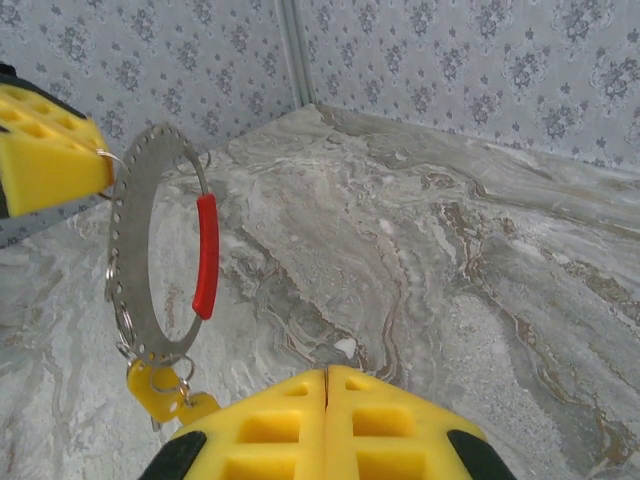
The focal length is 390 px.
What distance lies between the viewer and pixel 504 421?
0.277 metres

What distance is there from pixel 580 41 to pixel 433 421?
0.586m

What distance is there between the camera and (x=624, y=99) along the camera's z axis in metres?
0.478

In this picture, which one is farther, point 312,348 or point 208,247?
point 312,348

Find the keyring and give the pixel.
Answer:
(207, 255)

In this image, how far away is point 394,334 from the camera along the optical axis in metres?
0.352

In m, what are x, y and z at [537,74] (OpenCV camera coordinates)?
(0.300, -0.230, 0.537)

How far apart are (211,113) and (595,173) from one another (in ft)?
2.197

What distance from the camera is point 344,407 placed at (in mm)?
72

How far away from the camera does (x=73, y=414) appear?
0.340 meters

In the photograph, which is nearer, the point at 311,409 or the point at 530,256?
the point at 311,409

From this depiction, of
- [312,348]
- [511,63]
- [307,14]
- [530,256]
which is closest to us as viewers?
[312,348]

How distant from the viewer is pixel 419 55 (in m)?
0.658

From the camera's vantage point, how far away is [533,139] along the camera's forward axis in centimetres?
58.5

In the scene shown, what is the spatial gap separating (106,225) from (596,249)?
25.29 inches

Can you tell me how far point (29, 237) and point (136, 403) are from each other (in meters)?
0.424

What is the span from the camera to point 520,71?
0.551 meters

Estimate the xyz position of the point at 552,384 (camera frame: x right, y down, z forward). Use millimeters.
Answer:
(175, 109, 292)
